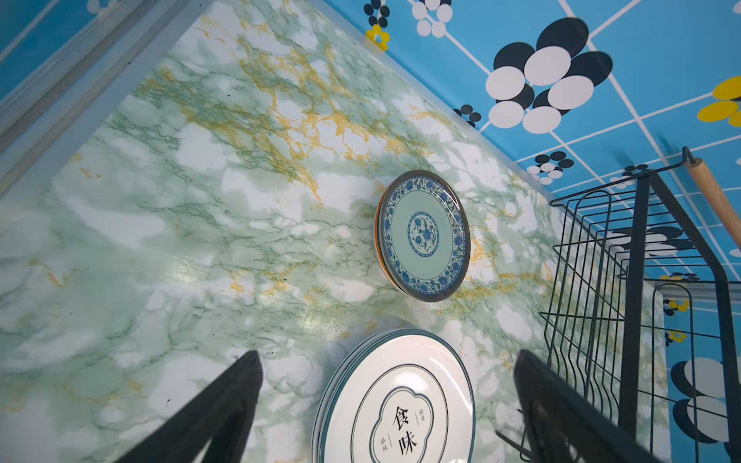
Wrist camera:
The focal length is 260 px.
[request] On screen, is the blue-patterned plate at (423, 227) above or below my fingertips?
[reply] above
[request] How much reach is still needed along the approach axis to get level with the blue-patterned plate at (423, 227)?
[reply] approximately 0.231 m
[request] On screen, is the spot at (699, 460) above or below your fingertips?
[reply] below
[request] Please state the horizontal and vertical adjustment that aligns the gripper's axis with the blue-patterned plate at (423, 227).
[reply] right: 0.053 m, then down: 0.073 m
